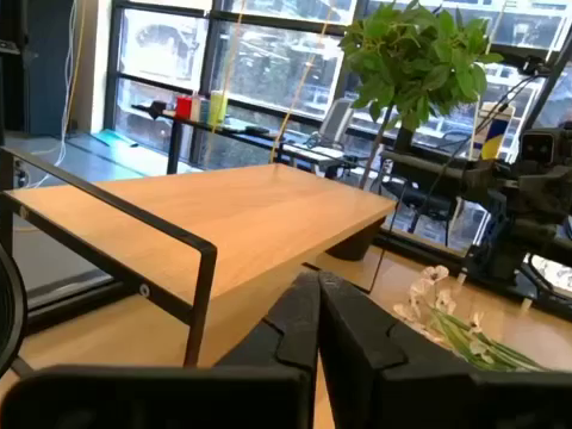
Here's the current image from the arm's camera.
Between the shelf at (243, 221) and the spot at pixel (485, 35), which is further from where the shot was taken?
My answer is the spot at pixel (485, 35).
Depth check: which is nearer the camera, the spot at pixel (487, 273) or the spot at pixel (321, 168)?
The spot at pixel (487, 273) is nearer the lens.
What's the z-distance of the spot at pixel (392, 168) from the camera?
I'd estimate 4.0 feet.
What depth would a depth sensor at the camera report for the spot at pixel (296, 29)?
11.3 feet.
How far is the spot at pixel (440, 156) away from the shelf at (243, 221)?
Best guess: 3.3 feet.
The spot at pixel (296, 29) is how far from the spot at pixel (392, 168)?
It comes to 8.9 feet.
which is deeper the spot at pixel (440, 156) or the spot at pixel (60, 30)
The more distant is the spot at pixel (60, 30).
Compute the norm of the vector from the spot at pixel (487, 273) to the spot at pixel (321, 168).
Around 5.2 feet.
